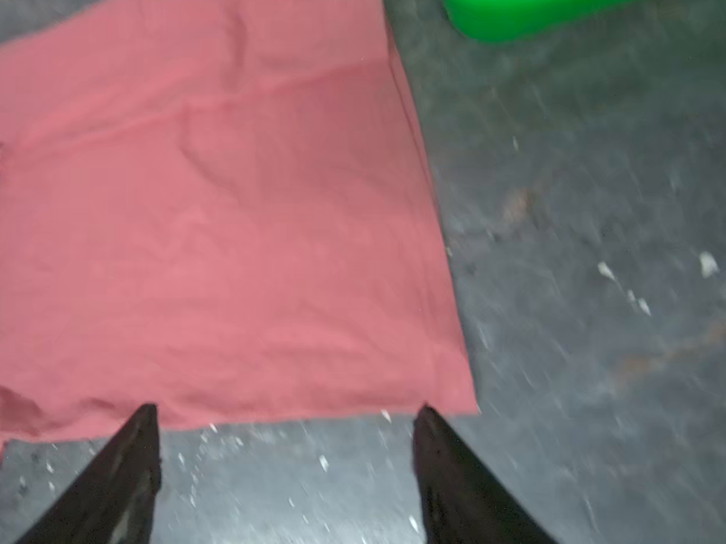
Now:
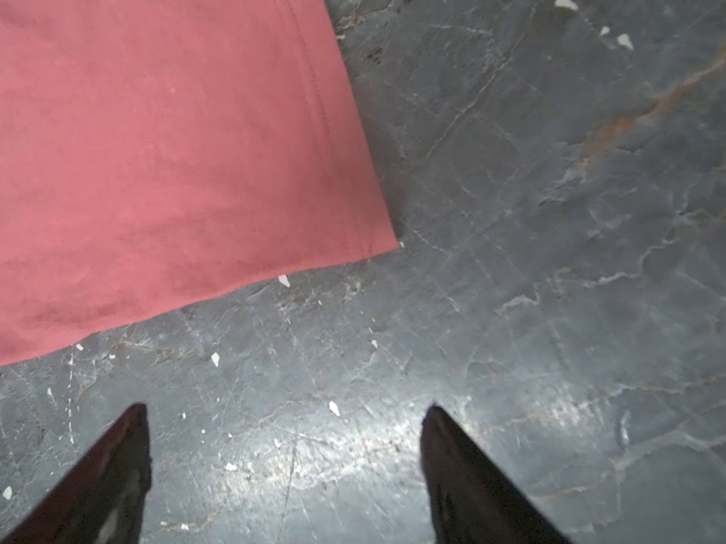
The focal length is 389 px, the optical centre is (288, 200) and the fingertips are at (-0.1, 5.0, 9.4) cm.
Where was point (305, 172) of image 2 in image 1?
[413, 340]
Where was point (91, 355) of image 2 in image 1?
[222, 436]
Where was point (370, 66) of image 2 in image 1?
[466, 275]
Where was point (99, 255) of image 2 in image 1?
[246, 361]
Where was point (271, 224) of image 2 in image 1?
[383, 372]
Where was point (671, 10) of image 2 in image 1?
[676, 295]
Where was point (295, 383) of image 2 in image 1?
[385, 496]
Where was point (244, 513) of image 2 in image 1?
out of view
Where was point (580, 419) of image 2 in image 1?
out of view
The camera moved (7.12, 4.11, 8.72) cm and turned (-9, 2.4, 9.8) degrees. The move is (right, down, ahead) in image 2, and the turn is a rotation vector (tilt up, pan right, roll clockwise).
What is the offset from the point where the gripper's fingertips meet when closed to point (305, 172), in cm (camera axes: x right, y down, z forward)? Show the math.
In image 1: (413, 340)
Lens distortion: small
Corrected for the turn = (413, 340) rotated by (9, -2.4, -9.8) degrees = (407, 253)
Shift in x = 407 − 305 = 102 px
Pixels from centre = 407 − 288 = 119 px
Depth = (focal length × move right − pixels from centre × move ahead) / shift = (389 × 7.12 − 119 × 8.72) / 102 = (2769.68 − 1037.68) / 102 = 1732 / 102 = 17.0 cm
Right of the camera = (x − centre x) × depth / focal length = (305 − 288) × 17.0 / 389 = 0.7 cm
Down from the camera = (y − centre y) × depth / focal length = (172 − 200) × 17.0 / 389 = -1.2 cm
From the fingertips = (right, down, depth) − fingertips = (0.7, -1.2, 17.0) − (-0.1, 5.0, 9.4) = (0.8, -6.2, 7.6) cm
If I closed now, would that point be between the fingertips? no
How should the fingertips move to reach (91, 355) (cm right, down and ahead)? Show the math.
In image 1: (222, 436)
Lens distortion: small
Corrected for the turn = (222, 436) rotated by (9, -2.4, -9.8) degrees = (244, 369)
Shift in x = 244 − 91 = 153 px
Pixels from centre = 244 − 288 = -44 px
Depth = (focal length × move right − pixels from centre × move ahead) / shift = (389 × 7.12 − (-44) × 8.72) / 153 = (2769.68 − (-383.68)) / 153 = 3153.36 / 153 = 20.6 cm
Right of the camera ≈ -10.4 cm
Down from the camera ≈ 7.7 cm
From the fingertips = (right, down, depth) − fingertips = (-10.4, 7.7, 20.6) − (-0.1, 5.0, 9.4) = (-10.3, 2.7, 11.2) cm
If I closed now, would that point be between the fingertips? no
